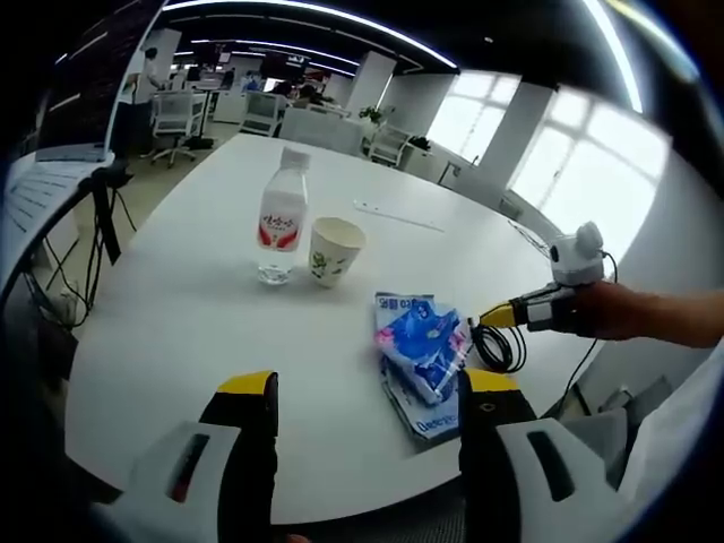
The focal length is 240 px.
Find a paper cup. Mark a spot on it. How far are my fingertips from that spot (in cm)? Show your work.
Where the fingertips would meet: at (364, 362), depth ≈ 12.4 cm
Paper cup: at (337, 246), depth ≈ 28.4 cm
Forward = object depth - fingertip depth = 28.4 - 12.4 = 16.0 cm
Right of the fingertips ≈ -3.5 cm
Down from the fingertips ≈ -8.0 cm
Total distance = √(forward² + right² + down²) = √(16.0² + (-3.5)² + (-8.0)²) = 18.2 cm
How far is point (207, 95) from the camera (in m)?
2.094
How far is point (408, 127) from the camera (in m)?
4.616
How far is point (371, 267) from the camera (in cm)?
41.5
